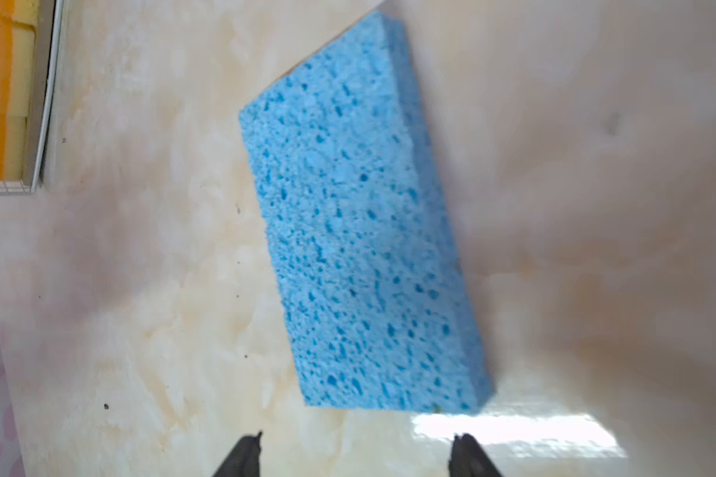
Q: how much left or right till im lined up with the blue sponge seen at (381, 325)
(Unit: mm) Return JSON. Count right as positive.
A: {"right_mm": 11}
Q: Compute the depth of the blue sponge in camera coordinates. (Unit: mm) Return JSON.
A: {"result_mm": 136}
